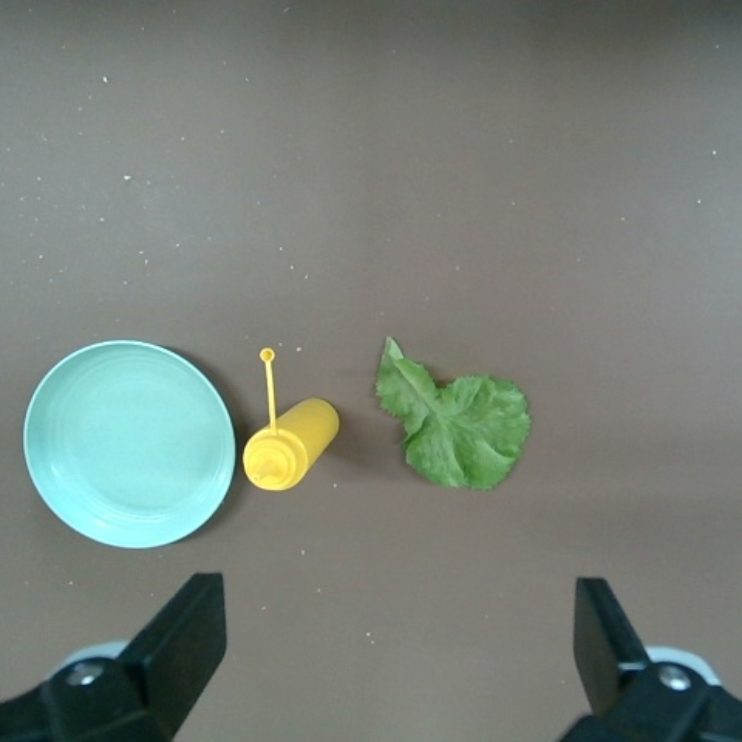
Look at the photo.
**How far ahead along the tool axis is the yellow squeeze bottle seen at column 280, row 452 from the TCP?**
10.4 inches

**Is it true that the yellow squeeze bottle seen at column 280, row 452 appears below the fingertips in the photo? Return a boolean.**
false

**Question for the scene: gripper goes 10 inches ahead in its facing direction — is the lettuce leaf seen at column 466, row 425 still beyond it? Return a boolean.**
true

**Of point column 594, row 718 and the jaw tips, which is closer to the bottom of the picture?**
point column 594, row 718

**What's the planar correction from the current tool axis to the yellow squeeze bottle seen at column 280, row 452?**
left: 4.1 inches, then down: 1.1 inches

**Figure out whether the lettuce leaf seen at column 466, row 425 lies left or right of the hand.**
right

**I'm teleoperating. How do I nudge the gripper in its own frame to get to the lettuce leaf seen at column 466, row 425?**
right: 1.4 inches, then down: 1.4 inches, then forward: 15.9 inches

